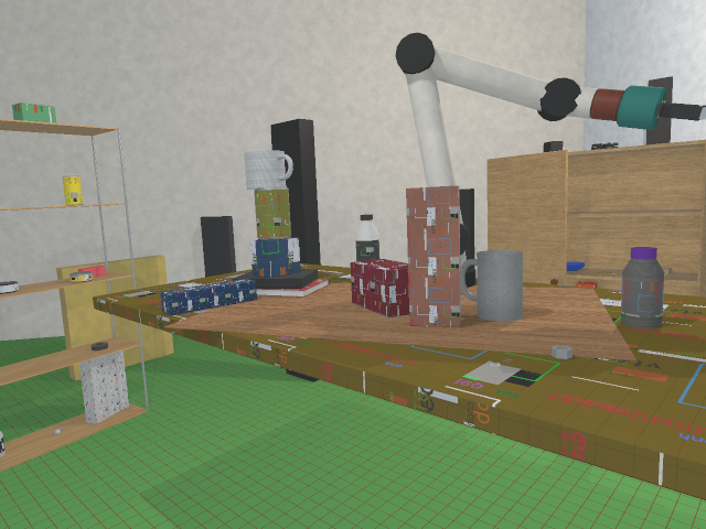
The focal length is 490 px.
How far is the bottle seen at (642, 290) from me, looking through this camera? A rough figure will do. Approx. 0.69 m.
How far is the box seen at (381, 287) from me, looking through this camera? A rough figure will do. Approx. 0.81 m.
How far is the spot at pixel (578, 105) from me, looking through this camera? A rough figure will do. Approx. 1.01 m.
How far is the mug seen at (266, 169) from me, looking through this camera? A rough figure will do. Approx. 1.02 m.
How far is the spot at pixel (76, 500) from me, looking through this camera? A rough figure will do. Approx. 1.50 m.
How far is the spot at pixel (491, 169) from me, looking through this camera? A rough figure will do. Approx. 2.28 m.
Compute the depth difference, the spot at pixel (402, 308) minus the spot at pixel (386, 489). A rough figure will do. Approx. -0.74 m.
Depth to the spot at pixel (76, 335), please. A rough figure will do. Approx. 2.53 m.
